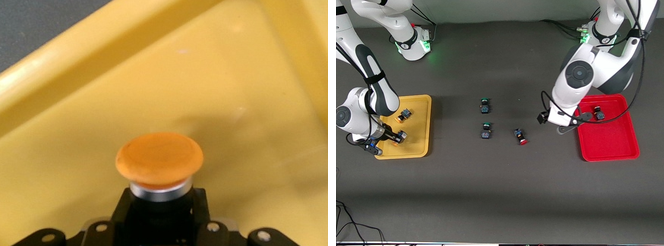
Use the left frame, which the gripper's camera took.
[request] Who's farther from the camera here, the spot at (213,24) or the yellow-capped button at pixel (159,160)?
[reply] spot at (213,24)
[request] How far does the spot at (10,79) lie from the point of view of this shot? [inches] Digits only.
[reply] 5.4
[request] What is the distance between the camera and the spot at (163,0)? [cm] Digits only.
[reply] 12.3
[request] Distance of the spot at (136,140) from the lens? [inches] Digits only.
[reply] 5.6
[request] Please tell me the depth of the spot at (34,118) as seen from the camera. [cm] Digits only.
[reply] 17.0
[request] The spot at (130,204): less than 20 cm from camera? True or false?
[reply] True.
